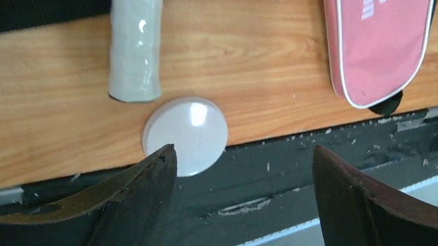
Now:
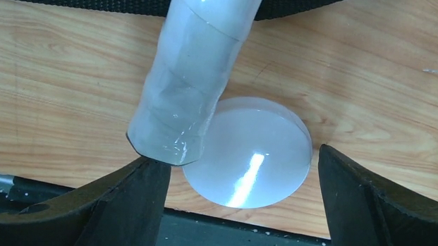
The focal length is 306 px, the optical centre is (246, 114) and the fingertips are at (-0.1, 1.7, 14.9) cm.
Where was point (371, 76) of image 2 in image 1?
[240, 14]
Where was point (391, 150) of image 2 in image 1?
[273, 57]
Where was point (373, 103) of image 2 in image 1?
[249, 30]
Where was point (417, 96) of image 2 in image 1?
[271, 17]
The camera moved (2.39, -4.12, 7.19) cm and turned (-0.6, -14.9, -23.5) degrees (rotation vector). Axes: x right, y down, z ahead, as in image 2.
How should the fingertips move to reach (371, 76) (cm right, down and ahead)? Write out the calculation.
In image 1: (240, 14)
Lens distortion: small
Corrected for the turn = (240, 14) rotated by (0.6, 14.9, 23.5) degrees = (363, 29)
Shift in y = 29 - 76 = -47 px
Pixels from centre = 29 - 114 = -85 px
Depth = (focal length * move down - pixels from centre * move ahead) / shift = (306 * (-4.12) - (-85) * 7.19) / (-47) = (-1260.72 - (-611.15)) / (-47) = -649.57 / (-47) = 13.8 cm
Right of the camera = (x - centre x) * depth / focal length = (371 - 246) * 13.8 / 306 = 5.6 cm
Down from the camera = (y - centre y) * depth / focal length = (76 - 114) * 13.8 / 306 = -1.7 cm
Offset = (right, down, depth) - fingertips = (5.6, -1.7, 13.8) - (-0.1, 1.7, 14.9) = (5.7, -3.4, -1.1) cm
If I closed now, would that point be between the fingertips? no
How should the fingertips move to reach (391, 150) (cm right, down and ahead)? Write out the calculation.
In image 1: (273, 57)
Lens distortion: small
Corrected for the turn = (273, 57) rotated by (0.6, 14.9, 23.5) degrees = (378, 83)
Shift in y = 83 - 150 = -67 px
Pixels from centre = 83 - 114 = -31 px
Depth = (focal length * move down - pixels from centre * move ahead) / shift = (306 * (-4.12) - (-31) * 7.19) / (-67) = (-1260.72 - (-222.89)) / (-67) = -1037.83 / (-67) = 15.5 cm
Right of the camera = (x - centre x) * depth / focal length = (391 - 246) * 15.5 / 306 = 7.3 cm
Down from the camera = (y - centre y) * depth / focal length = (150 - 114) * 15.5 / 306 = 1.8 cm
Offset = (right, down, depth) - fingertips = (7.3, 1.8, 15.5) - (-0.1, 1.7, 14.9) = (7.4, 0.1, 0.6) cm
If I closed now, would that point be between the fingertips? no
